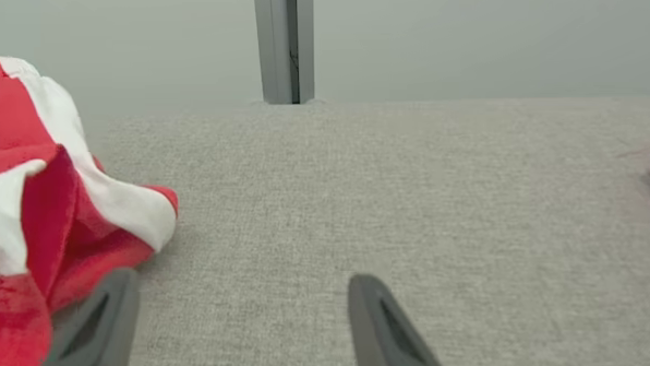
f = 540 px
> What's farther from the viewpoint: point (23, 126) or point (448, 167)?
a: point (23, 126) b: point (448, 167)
b: point (448, 167)
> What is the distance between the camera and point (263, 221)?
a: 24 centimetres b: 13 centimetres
a: 24 centimetres
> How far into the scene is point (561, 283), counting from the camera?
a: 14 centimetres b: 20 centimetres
b: 20 centimetres
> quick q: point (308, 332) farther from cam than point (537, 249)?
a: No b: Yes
a: No
